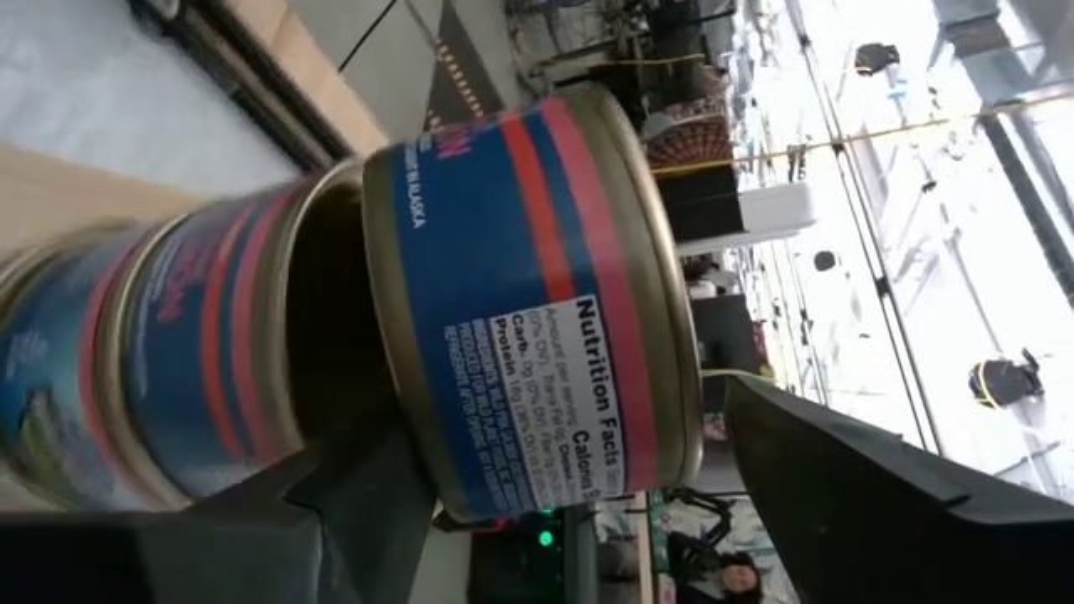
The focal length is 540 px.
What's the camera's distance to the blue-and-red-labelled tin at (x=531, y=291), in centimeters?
7.9
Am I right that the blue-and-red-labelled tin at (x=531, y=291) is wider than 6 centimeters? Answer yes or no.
No.
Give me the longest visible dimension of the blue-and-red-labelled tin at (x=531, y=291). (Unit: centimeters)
6.9
